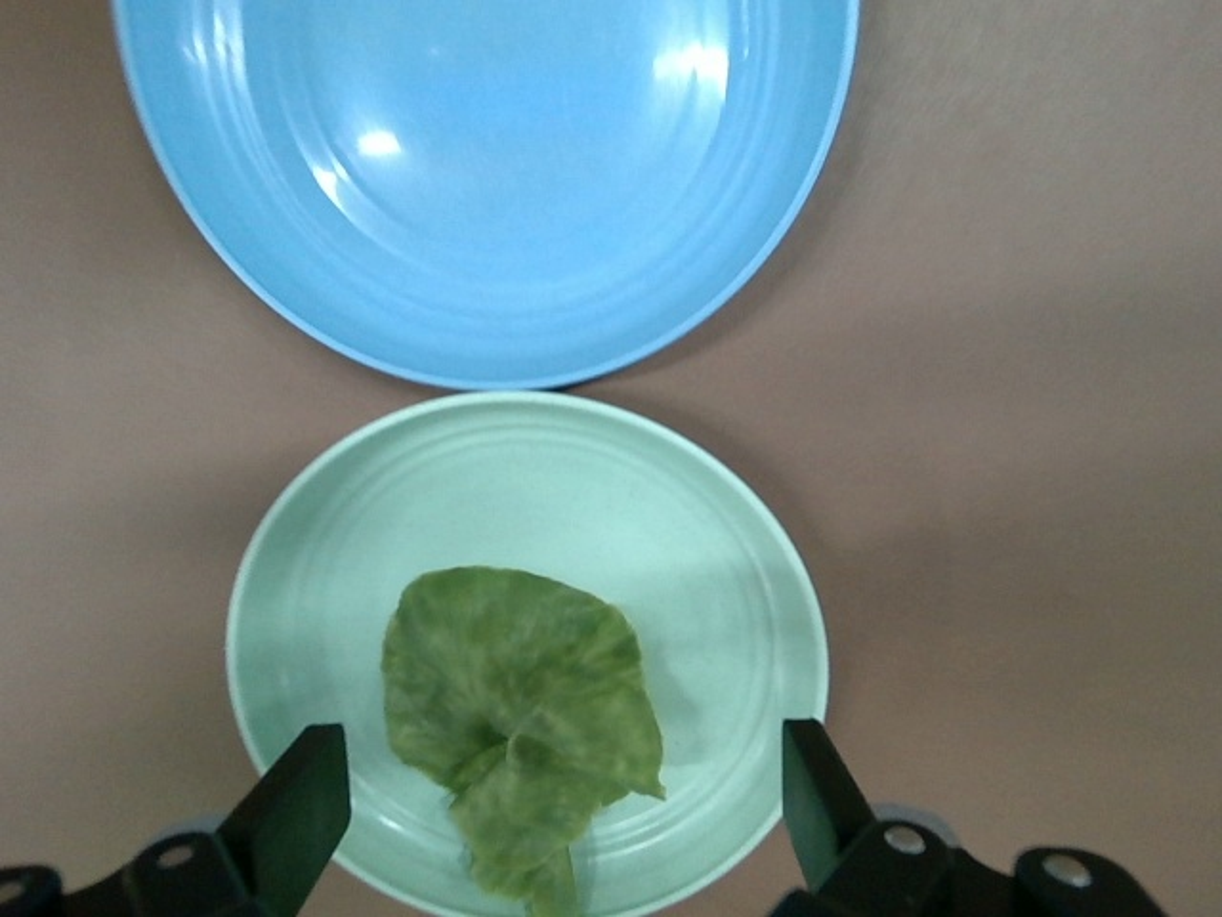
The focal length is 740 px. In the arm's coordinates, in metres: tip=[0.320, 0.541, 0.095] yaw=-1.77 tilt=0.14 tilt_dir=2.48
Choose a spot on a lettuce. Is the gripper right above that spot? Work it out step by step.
Lettuce: pixel (520, 713)
Going straight down, the gripper lands at: (597, 573)
Error right in the picture ~ -0.025 m
Error up in the picture ~ -0.042 m
Picture right, in the arm's axes = (cos(yaw), sin(yaw)) = (cos(-1.77), sin(-1.77)) = (-0.198, -0.980)
Picture up, in the arm's axes = (-sin(yaw), cos(yaw)) = (0.980, -0.198)
Move = error right * picture right + error up * picture up = -0.025 * (-0.198, -0.980) + (-0.042) * (0.980, -0.198) = (-0.036, 0.033) m
Goal = tip + move = (0.320, 0.541) + (-0.036, 0.033) = (0.284, 0.574) m
Length of the move = sqrt((-0.036)**2 + 0.033**2) = 0.049 m
Lined up (within 0.02 m)? 0.049 >= 0.02, so no
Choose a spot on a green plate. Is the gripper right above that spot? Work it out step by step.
Green plate: pixel (745, 575)
Going straight down, the gripper lands at: (597, 573)
Error right in the picture ~ 0.050 m
Error up in the picture ~ 0.001 m
Picture right, in the arm's axes = (cos(yaw), sin(yaw)) = (cos(-1.77), sin(-1.77)) = (-0.198, -0.980)
Picture up, in the arm's axes = (-sin(yaw), cos(yaw)) = (0.980, -0.198)
Move = error right * picture right + error up * picture up = 0.050 * (-0.198, -0.980) + 0.001 * (0.980, -0.198) = (-0.009, -0.049) m
Goal = tip + move = (0.320, 0.541) + (-0.009, -0.049) = (0.311, 0.492) m
Length of the move = sqrt((-0.009)**2 + (-0.049)**2) = 0.050 m
Lined up (within 0.02 m)? 0.050 >= 0.02, so no
